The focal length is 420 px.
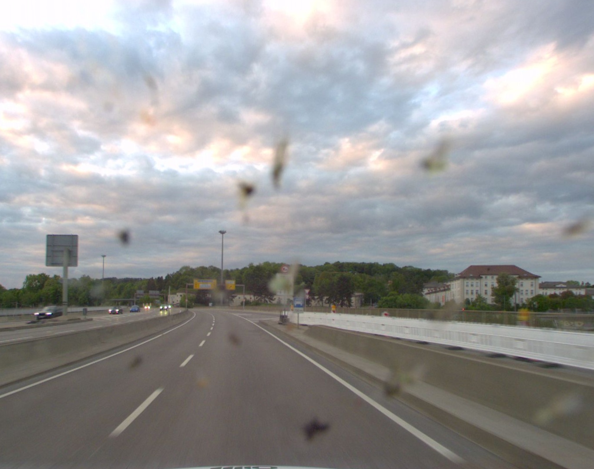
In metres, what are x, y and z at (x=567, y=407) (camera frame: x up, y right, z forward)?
(-1.75, 2.71, 4.49)

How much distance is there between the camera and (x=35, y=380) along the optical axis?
8.41 m

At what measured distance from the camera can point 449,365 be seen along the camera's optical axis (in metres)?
6.89

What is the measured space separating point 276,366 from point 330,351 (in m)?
2.29

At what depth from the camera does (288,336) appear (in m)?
20.8

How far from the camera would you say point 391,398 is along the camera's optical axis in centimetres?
699

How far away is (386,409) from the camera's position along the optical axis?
20.3 ft

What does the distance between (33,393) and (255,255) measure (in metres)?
24.1

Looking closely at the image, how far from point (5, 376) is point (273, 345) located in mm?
10480

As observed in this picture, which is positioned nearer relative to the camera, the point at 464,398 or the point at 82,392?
the point at 464,398

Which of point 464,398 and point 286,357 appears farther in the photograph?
point 286,357

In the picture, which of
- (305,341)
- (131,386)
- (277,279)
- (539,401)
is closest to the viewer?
(539,401)

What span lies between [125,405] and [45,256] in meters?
36.9

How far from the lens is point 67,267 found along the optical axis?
121 feet

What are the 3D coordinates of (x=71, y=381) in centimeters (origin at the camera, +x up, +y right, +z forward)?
(-313, -495, 833)

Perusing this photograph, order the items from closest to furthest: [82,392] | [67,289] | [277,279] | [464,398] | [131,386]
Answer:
[464,398]
[82,392]
[131,386]
[277,279]
[67,289]

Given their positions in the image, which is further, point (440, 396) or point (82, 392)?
point (82, 392)

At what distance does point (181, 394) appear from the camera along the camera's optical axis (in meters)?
7.02

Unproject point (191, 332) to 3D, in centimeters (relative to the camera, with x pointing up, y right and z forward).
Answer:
(-603, -668, 2537)

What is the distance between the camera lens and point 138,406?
20.0 feet

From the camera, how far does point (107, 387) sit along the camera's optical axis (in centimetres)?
762

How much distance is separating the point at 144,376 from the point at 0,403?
10.6ft

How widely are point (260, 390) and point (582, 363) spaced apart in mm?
9276
